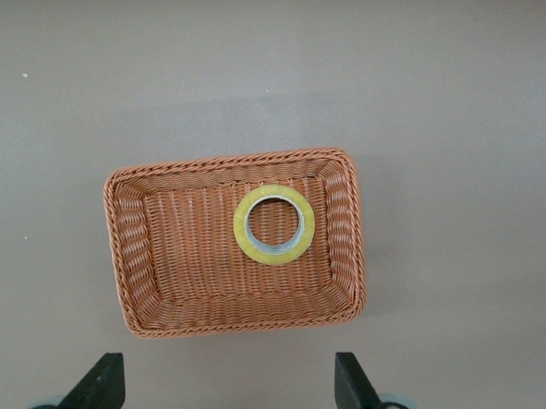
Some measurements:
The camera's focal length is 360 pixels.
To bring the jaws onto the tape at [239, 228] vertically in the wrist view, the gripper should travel 1.2 inches up.
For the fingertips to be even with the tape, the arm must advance 13.0 inches.
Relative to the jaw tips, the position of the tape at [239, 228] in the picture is higher.
